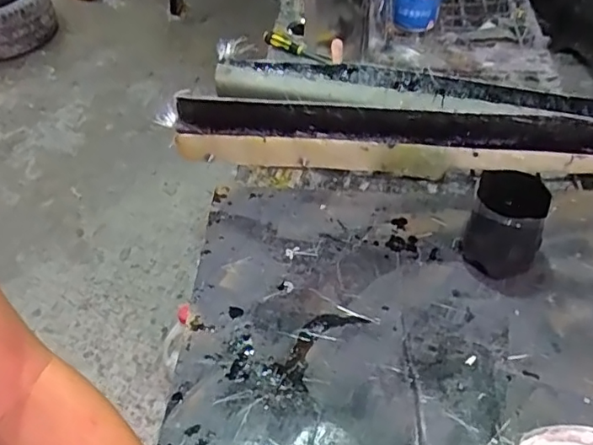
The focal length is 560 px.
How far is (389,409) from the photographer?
0.659 meters

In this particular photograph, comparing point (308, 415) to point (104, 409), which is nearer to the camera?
point (104, 409)

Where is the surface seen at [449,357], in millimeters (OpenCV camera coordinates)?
(193, 171, 707)

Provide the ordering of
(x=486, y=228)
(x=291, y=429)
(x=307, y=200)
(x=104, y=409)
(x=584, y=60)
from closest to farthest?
1. (x=104, y=409)
2. (x=291, y=429)
3. (x=486, y=228)
4. (x=307, y=200)
5. (x=584, y=60)

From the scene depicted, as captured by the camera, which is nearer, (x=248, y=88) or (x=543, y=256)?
(x=543, y=256)

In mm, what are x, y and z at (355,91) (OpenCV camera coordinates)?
(108, -238, 1014)

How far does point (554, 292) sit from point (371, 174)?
344mm

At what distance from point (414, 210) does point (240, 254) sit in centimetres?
29.0

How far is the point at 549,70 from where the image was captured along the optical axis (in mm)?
1157

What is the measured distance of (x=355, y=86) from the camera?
102.1 cm

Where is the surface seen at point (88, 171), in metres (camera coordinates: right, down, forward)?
(-0.798, -0.196, 2.149)

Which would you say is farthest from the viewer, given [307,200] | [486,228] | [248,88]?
[248,88]

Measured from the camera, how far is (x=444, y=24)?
4.347ft

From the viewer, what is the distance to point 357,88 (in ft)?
3.358

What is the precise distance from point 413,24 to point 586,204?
0.618 m

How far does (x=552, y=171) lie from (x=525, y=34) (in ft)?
1.587

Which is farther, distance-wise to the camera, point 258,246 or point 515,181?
point 258,246

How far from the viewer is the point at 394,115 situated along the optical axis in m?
0.915

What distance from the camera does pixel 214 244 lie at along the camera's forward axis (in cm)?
84.0

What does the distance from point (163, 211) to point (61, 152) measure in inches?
22.30

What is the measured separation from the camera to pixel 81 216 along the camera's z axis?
1.963m

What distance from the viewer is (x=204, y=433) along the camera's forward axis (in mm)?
628

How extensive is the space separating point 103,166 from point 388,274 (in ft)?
5.437
